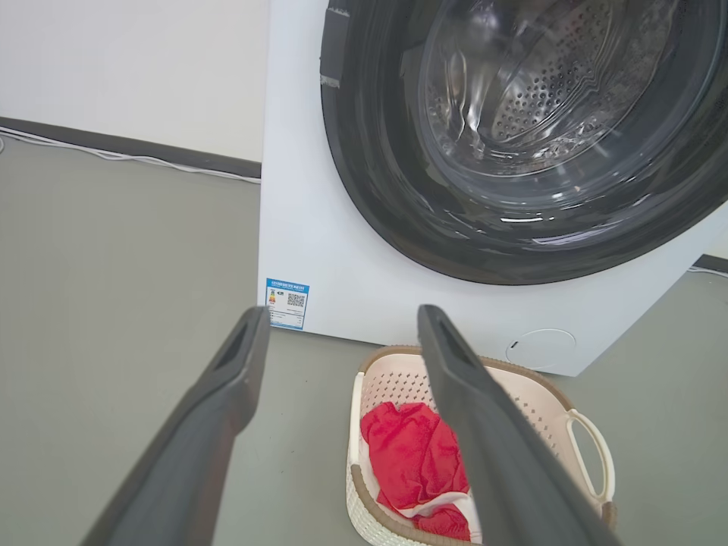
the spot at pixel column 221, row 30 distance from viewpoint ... 99.4 centimetres
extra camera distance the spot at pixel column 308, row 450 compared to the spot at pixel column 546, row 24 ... 13.8 centimetres
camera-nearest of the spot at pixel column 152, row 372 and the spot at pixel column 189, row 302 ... the spot at pixel column 152, row 372
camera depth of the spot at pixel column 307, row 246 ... 56.4 centimetres
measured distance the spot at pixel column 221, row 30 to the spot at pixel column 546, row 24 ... 91.0 centimetres
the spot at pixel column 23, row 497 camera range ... 40.7 centimetres
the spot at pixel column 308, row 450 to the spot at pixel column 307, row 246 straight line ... 30.6 centimetres
